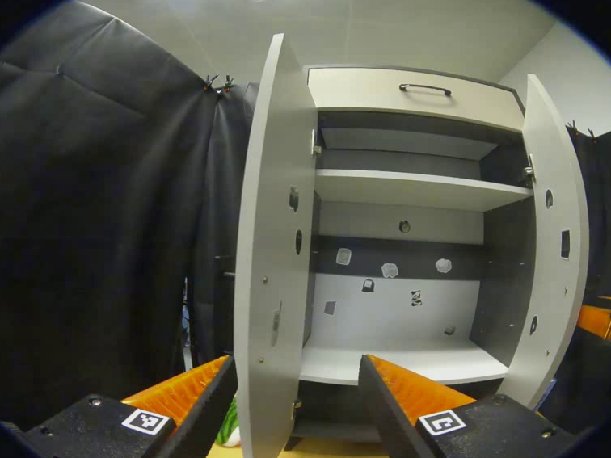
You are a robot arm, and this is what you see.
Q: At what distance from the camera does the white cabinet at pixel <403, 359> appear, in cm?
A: 50.1 cm.
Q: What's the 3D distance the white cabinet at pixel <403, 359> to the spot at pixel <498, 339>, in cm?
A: 24.2 cm
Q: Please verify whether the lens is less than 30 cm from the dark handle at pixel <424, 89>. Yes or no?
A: no
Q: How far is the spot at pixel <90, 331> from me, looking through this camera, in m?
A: The depth is 0.384 m.
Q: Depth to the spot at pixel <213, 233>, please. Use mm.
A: Approximately 804 mm.
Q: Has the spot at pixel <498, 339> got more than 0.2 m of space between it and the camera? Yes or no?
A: yes
